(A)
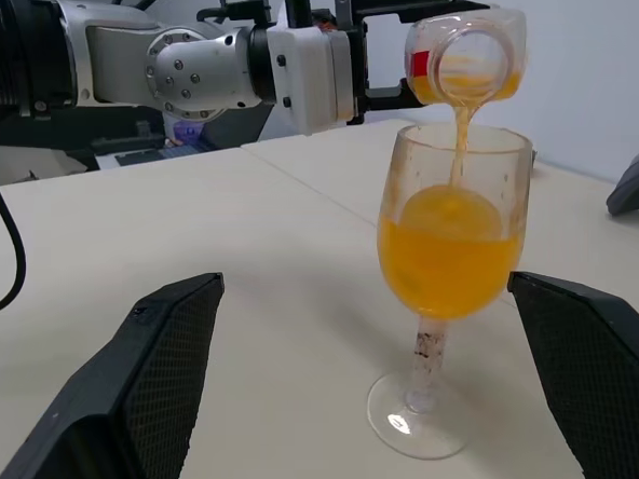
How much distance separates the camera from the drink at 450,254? 179 mm
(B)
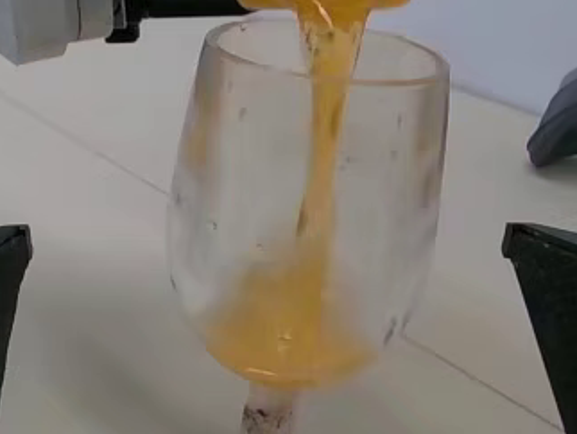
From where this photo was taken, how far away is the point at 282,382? 181 mm
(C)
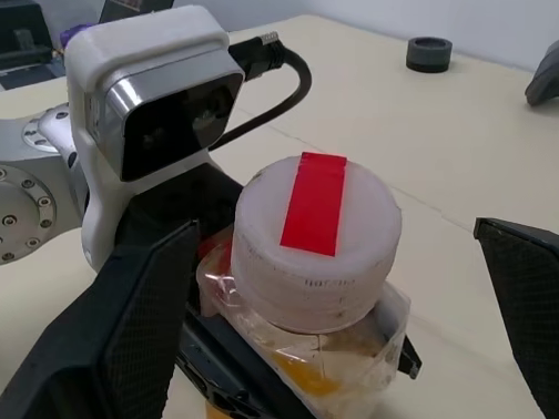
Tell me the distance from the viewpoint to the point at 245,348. 118 mm
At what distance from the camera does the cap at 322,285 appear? 93 mm
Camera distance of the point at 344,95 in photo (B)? 149 mm
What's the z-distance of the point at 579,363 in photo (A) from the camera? 74 mm
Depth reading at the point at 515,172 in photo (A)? 174 mm
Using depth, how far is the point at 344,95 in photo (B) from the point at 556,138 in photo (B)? 444 mm
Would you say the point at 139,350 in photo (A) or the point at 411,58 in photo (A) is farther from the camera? the point at 411,58 in photo (A)
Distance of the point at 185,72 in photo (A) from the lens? 255 mm
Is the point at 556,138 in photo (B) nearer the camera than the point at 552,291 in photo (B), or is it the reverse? the point at 552,291 in photo (B)
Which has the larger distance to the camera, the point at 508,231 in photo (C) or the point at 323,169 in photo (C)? the point at 323,169 in photo (C)
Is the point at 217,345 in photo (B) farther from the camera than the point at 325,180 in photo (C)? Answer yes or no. yes
